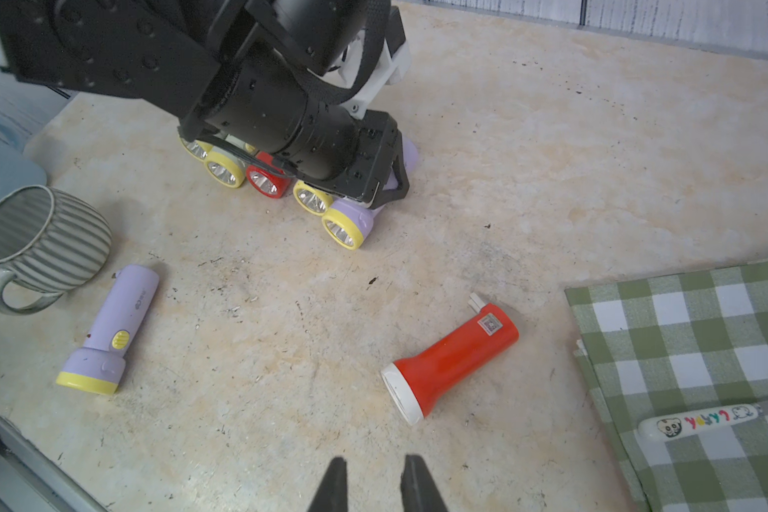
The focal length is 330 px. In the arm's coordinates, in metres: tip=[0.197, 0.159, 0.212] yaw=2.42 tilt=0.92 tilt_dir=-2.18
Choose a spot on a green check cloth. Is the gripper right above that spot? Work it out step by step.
Green check cloth: at (734, 368)
Where the gripper would land: (413, 452)
Offset right in the picture ≈ 0.244 m
Offset up in the picture ≈ 0.056 m
Picture right, in the arm's axes = (cos(yaw), sin(yaw)) = (cos(2.42), sin(2.42)) = (-0.751, 0.661)
Picture up, in the arm's axes = (-sin(yaw), cos(yaw)) = (-0.661, -0.751)
Move = offset right · picture right + offset up · picture up = 0.244 · (-0.751, 0.661) + 0.056 · (-0.661, -0.751) = (-0.220, 0.119) m
Goal = tip + move = (0.197, 0.159) + (-0.220, 0.119) = (-0.023, 0.278) m
Length of the move = √((-0.220)² + 0.119²) = 0.250 m
Lined up (within 0.02 m)? 0.250 ≥ 0.02, so no
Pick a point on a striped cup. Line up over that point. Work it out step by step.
Striped cup: at (40, 234)
Where the gripper would land: (413, 452)
Offset right in the picture ≈ -0.347 m
Offset up in the picture ≈ 0.173 m
Picture right, in the arm's axes = (cos(yaw), sin(yaw)) = (cos(2.42), sin(2.42)) = (-0.751, 0.661)
Picture up, in the arm's axes = (-sin(yaw), cos(yaw)) = (-0.661, -0.751)
Move = offset right · picture right + offset up · picture up = -0.347 · (-0.751, 0.661) + 0.173 · (-0.661, -0.751) = (0.146, -0.359) m
Goal = tip + move = (0.197, 0.159) + (0.146, -0.359) = (0.343, -0.200) m
Length of the move = √(0.146² + (-0.359)²) = 0.388 m
Lined up already (within 0.02 m)? 0.388 ≥ 0.02, so no
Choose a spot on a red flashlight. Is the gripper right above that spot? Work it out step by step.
Red flashlight: at (454, 363)
Where the gripper would land: (413, 452)
Offset right in the picture ≈ 0.036 m
Offset up in the picture ≈ 0.059 m
Picture right, in the arm's axes = (cos(yaw), sin(yaw)) = (cos(2.42), sin(2.42)) = (-0.751, 0.661)
Picture up, in the arm's axes = (-sin(yaw), cos(yaw)) = (-0.661, -0.751)
Move = offset right · picture right + offset up · picture up = 0.036 · (-0.751, 0.661) + 0.059 · (-0.661, -0.751) = (-0.066, -0.021) m
Goal = tip + move = (0.197, 0.159) + (-0.066, -0.021) = (0.131, 0.138) m
Length of the move = √((-0.066)² + (-0.021)²) = 0.069 m
Lined up (within 0.02 m)? 0.069 ≥ 0.02, so no
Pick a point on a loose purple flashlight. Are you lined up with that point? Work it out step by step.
Loose purple flashlight: at (112, 332)
Where the gripper would land: (413, 452)
Offset right in the picture ≈ -0.282 m
Offset up in the picture ≈ 0.093 m
Picture right, in the arm's axes = (cos(yaw), sin(yaw)) = (cos(2.42), sin(2.42)) = (-0.751, 0.661)
Picture up, in the arm's axes = (-sin(yaw), cos(yaw)) = (-0.661, -0.751)
Move = offset right · picture right + offset up · picture up = -0.282 · (-0.751, 0.661) + 0.093 · (-0.661, -0.751) = (0.150, -0.256) m
Goal = tip + move = (0.197, 0.159) + (0.150, -0.256) = (0.347, -0.097) m
Length of the move = √(0.150² + (-0.256)²) = 0.297 m
Lined up (within 0.02 m)? 0.297 ≥ 0.02, so no
